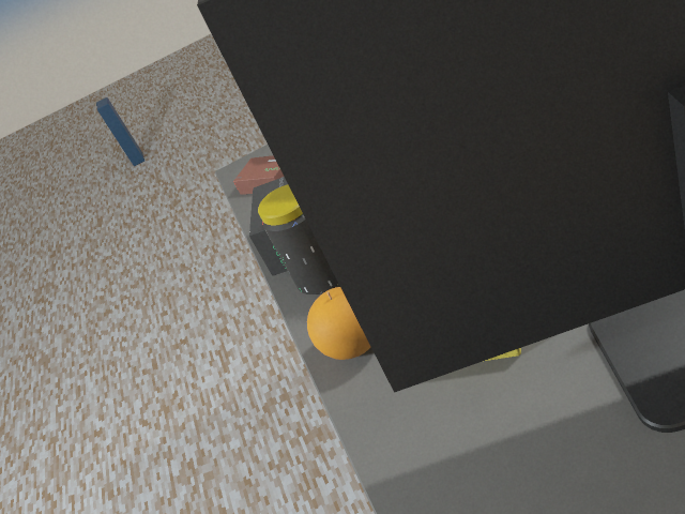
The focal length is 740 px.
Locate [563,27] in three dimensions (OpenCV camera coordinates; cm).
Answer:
(15.0, -15.6, 49.8)

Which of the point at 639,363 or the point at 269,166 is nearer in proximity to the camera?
the point at 639,363

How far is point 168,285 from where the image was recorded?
290.0 cm

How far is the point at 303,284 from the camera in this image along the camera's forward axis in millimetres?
962

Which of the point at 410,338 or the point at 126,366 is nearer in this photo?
the point at 410,338

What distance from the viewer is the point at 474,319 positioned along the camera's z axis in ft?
2.110

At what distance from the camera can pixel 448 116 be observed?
1.733 ft

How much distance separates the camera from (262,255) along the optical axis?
3.358 ft

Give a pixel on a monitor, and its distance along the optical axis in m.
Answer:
(561,180), 0.569 m

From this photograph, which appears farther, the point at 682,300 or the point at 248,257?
the point at 248,257

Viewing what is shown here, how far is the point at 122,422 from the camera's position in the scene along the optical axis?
7.807ft

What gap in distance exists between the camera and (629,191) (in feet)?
1.905

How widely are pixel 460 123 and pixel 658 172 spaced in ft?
0.560

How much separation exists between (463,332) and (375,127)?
0.217 metres

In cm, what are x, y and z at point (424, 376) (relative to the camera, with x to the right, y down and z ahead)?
(7.5, 10.9, 67.7)

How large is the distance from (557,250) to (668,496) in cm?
22.0

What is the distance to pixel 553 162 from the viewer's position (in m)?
0.559

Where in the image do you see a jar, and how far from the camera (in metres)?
[295,242], 0.916 metres

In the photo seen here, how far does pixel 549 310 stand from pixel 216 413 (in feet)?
5.729
